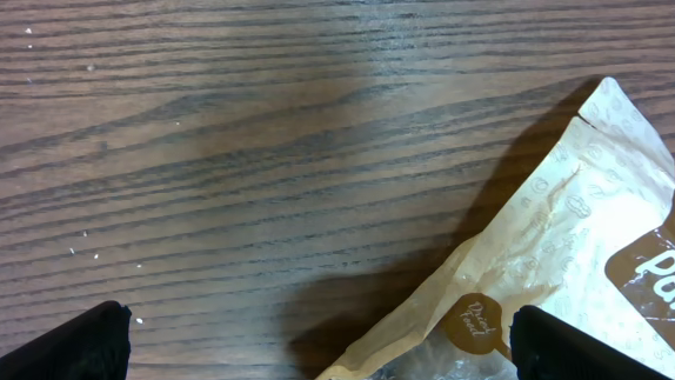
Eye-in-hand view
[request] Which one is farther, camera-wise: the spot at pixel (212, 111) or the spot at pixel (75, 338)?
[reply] The spot at pixel (212, 111).
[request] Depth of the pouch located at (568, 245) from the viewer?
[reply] 13.7 cm.
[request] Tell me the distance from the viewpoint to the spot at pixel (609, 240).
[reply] 13.5 cm.
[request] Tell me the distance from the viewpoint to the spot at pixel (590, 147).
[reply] 13.1 cm.
